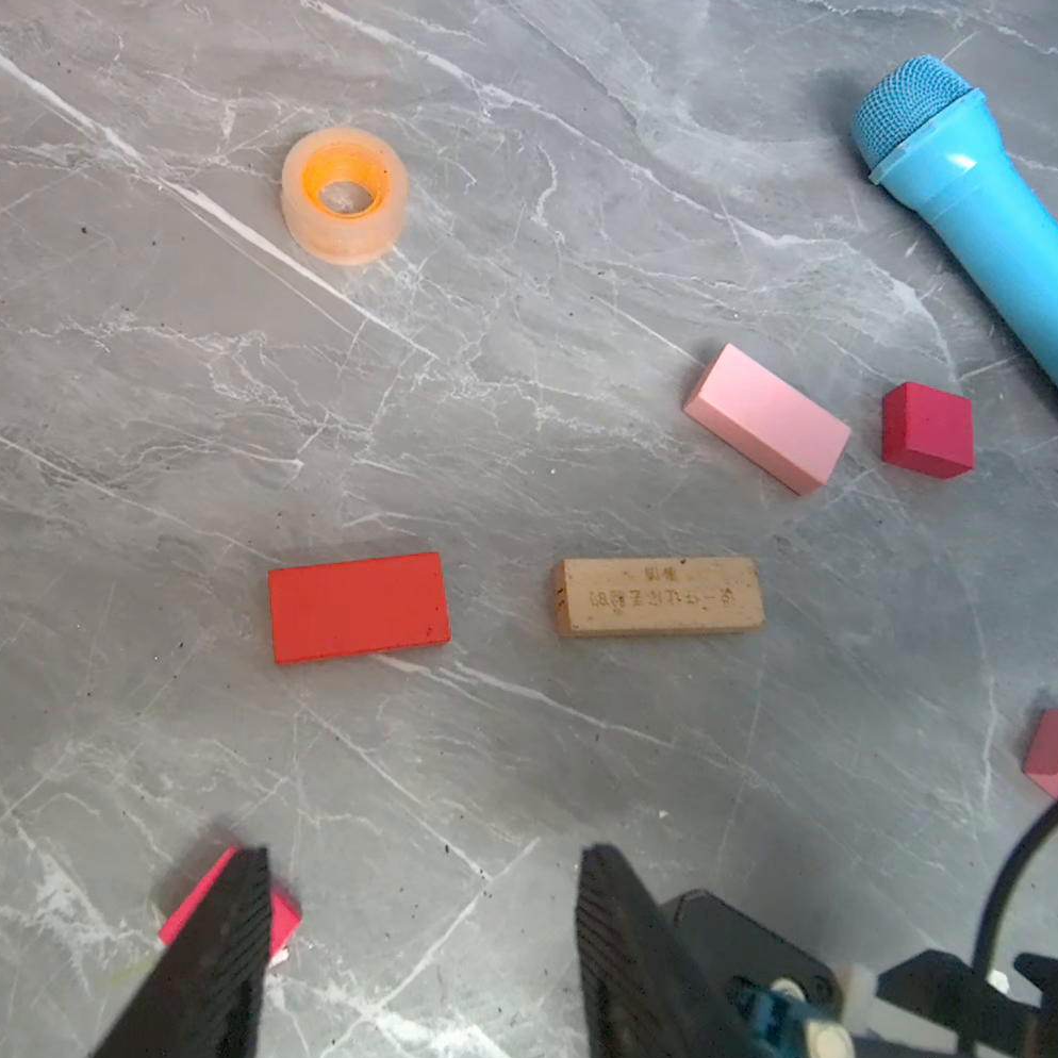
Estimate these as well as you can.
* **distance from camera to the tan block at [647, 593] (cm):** 26.1
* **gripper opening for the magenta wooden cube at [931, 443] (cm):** 3.5
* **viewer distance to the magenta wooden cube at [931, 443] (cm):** 29.7
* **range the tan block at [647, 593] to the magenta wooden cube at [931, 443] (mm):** 144
